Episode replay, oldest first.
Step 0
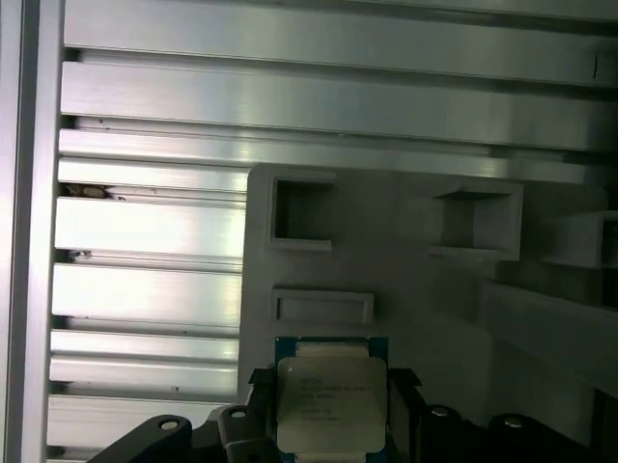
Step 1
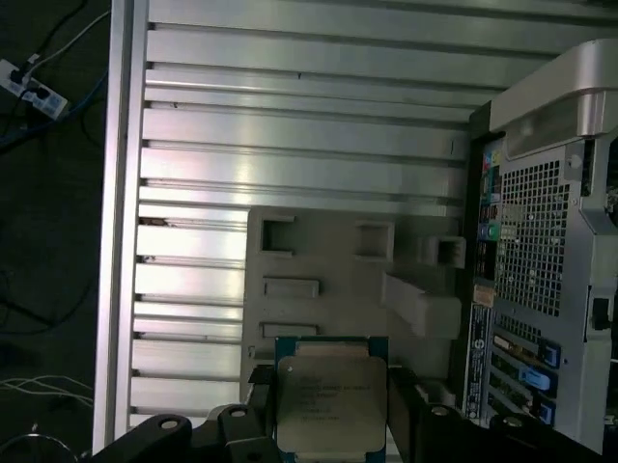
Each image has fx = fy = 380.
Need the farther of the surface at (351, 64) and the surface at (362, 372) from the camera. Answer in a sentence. In terms of distance to the camera, between the surface at (351, 64) and the surface at (362, 372) the larger belongs to the surface at (351, 64).
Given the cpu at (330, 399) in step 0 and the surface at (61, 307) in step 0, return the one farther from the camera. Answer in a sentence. Ranking the cpu at (330, 399) in step 0 and the surface at (61, 307) in step 0 by depth, the farther comes out as the surface at (61, 307) in step 0.
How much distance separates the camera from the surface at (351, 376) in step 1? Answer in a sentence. Looking through the camera, the surface at (351, 376) in step 1 is about 14.8 cm away.
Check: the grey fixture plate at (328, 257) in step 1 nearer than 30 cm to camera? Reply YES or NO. NO
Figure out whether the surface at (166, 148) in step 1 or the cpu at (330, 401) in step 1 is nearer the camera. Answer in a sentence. Of the surface at (166, 148) in step 1 and the cpu at (330, 401) in step 1, the one nearer the lens is the cpu at (330, 401) in step 1.
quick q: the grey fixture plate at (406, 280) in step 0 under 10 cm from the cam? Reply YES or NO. NO
